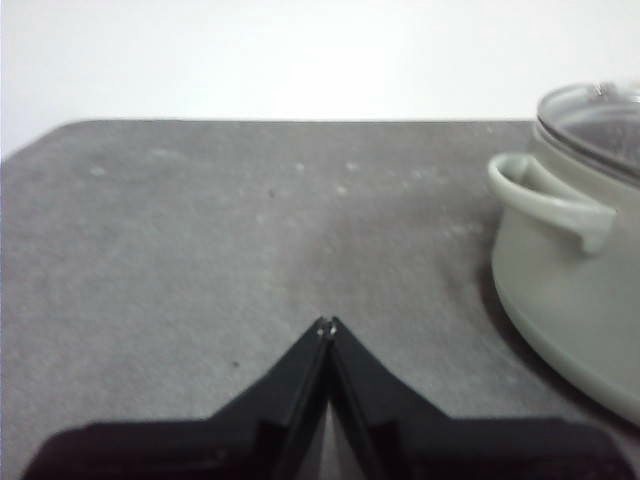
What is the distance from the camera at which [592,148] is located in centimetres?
21.6

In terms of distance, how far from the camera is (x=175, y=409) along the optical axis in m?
0.254

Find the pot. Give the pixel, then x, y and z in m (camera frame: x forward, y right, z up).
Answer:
[571, 270], at (0.229, 0.122, -0.015)

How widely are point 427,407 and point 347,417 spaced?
0.059 feet

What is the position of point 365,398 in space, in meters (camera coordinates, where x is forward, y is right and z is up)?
(0.085, 0.007, -0.030)

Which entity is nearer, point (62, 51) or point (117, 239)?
point (117, 239)

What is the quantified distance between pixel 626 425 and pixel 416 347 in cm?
12.0

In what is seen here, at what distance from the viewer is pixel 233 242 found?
406 millimetres

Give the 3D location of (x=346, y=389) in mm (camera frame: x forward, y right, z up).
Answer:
(90, 4, -30)

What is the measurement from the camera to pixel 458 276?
0.367m

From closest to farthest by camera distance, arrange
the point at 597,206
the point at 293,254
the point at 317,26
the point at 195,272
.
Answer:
the point at 597,206 → the point at 195,272 → the point at 293,254 → the point at 317,26

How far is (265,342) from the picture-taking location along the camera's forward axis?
29.9 centimetres

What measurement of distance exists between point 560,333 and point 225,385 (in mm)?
189

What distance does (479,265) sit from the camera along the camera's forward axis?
1.247 ft

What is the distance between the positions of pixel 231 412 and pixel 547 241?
0.211m

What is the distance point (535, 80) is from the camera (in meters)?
0.714

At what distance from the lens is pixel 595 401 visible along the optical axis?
0.810 feet
